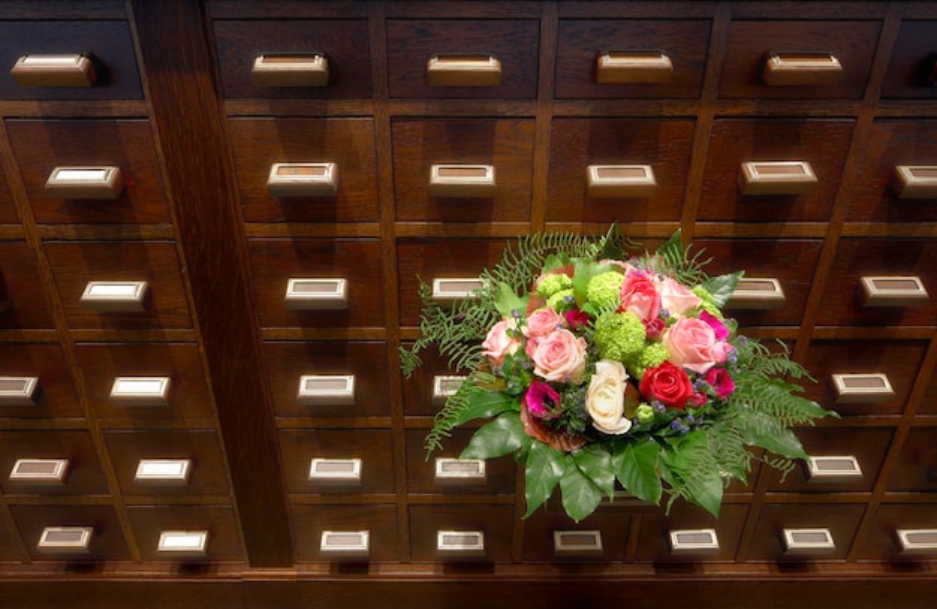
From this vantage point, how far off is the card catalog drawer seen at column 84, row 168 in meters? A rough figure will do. Approximately 1.23 metres.
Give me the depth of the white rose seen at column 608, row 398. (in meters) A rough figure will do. Roughly 1.10 metres from the viewpoint.
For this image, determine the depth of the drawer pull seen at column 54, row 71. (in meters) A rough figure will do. It's 1.15 metres away.
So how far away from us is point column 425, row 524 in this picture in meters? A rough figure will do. Looks like 1.55 metres.
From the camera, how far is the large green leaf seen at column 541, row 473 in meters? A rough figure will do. Approximately 1.14 metres.
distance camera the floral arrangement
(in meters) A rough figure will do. 1.11 metres, roughly.
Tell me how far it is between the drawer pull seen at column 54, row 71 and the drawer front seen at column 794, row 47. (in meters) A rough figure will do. That's roughly 0.79 metres.
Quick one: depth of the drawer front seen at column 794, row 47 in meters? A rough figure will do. I'd say 1.17 metres.
